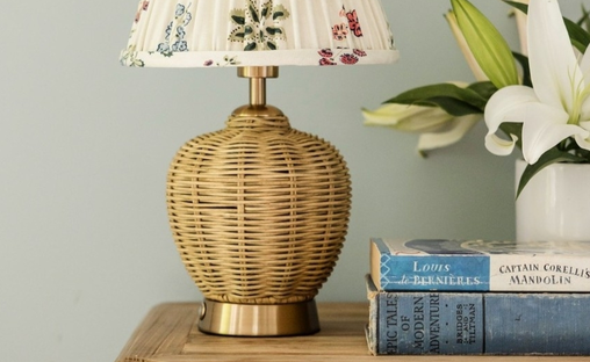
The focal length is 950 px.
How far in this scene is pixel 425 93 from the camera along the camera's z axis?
1085 mm

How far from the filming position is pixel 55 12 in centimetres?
118

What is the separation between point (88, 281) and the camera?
1.20 meters

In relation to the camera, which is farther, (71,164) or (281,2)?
(71,164)

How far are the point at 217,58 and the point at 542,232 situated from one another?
16.2 inches

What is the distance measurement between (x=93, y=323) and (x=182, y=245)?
13.4 inches

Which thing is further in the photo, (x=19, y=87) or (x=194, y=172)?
(x=19, y=87)

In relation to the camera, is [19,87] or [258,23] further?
[19,87]

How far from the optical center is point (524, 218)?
1.03m

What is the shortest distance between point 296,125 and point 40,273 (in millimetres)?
373

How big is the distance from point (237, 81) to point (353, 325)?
36 centimetres

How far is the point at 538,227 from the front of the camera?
102cm

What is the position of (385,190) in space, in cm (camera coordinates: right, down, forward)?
(11, 1, 120)

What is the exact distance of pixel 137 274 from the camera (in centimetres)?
120

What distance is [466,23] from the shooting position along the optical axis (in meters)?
1.02

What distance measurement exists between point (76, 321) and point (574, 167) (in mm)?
635

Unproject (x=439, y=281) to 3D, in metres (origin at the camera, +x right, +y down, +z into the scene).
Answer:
(0.13, 0.09, 0.86)

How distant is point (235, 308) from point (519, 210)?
0.34 metres

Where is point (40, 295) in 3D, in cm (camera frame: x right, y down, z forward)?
(-32, 14, 120)

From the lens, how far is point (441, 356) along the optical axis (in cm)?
85

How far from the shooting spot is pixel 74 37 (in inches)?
46.4
